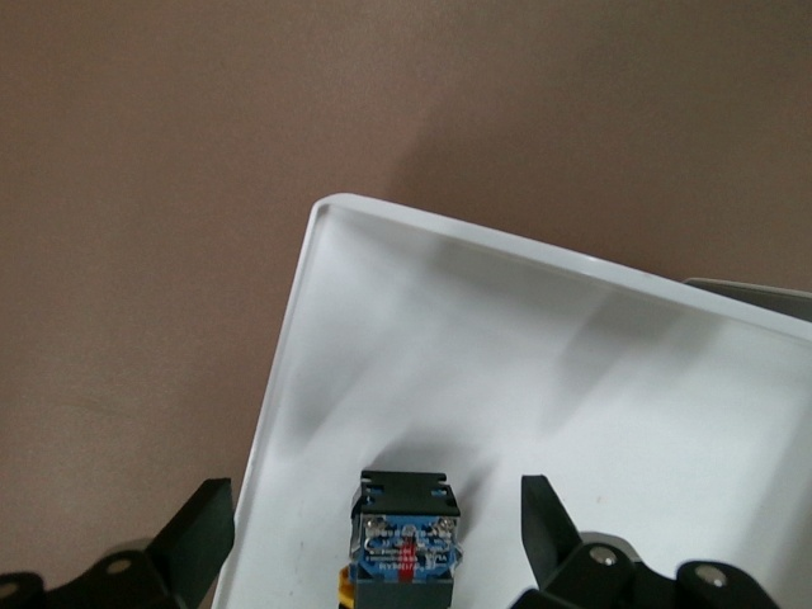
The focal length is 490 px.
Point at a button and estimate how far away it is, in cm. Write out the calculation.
Position in the image: (404, 543)
Edge pixels: (350, 539), (457, 539)
Apparent span = 457 − 350 = 107 px
Actual span ≈ 3.5 cm
Depth = focal length × actual span ÷ apparent span = 490 × 3.5 ÷ 107 = 16.0 cm
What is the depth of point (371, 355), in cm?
17.6
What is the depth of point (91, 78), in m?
0.218
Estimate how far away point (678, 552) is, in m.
0.202
